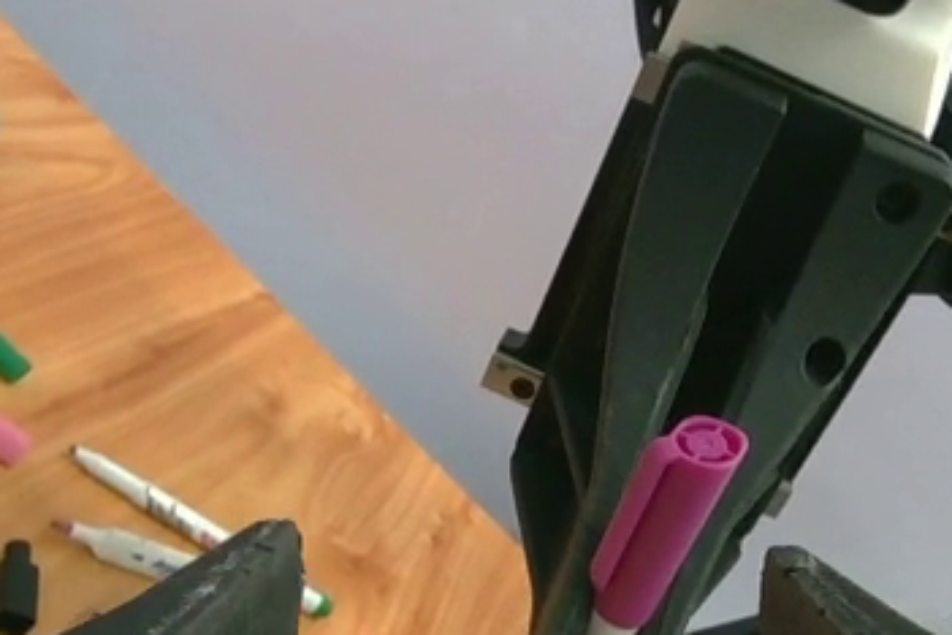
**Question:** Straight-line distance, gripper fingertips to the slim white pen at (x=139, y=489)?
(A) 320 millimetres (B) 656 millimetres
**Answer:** (A)

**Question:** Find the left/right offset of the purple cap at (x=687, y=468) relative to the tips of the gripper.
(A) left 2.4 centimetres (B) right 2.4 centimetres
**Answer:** (B)

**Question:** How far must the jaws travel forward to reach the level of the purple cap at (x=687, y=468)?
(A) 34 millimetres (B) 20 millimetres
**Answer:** (B)

